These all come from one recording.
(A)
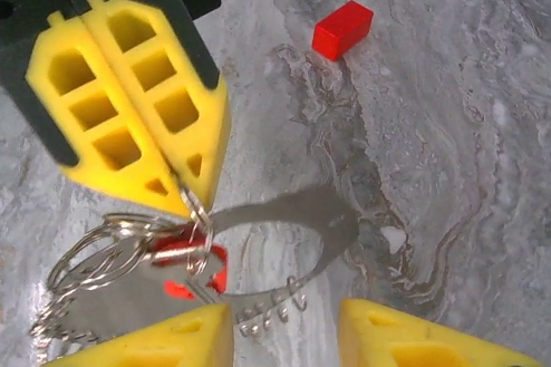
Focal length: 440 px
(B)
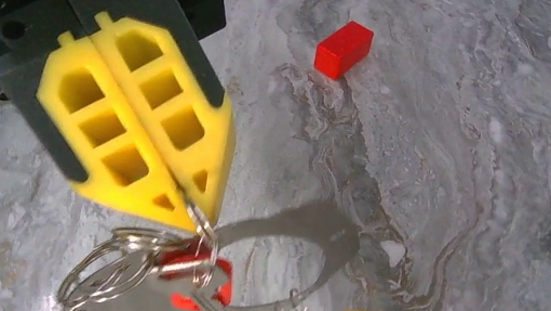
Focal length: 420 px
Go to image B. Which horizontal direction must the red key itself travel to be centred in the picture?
Right.

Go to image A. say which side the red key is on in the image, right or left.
Left.

